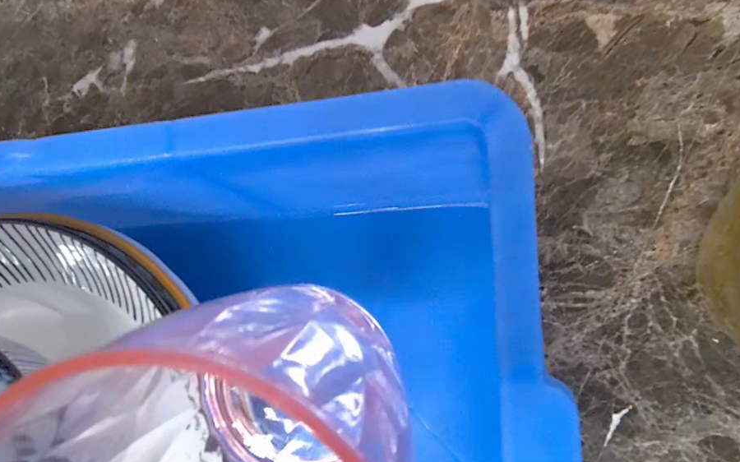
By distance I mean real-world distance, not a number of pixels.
Work out how far the spot at pixel (x=251, y=53) is from the spot at pixel (x=728, y=13). No need to be exact.
Answer:
22cm
What's the depth to the spot at pixel (x=458, y=395)? No need to be exact.
Answer:
23cm
Report the depth value at the spot at pixel (x=271, y=211). No need to be exact.
Answer:
25cm
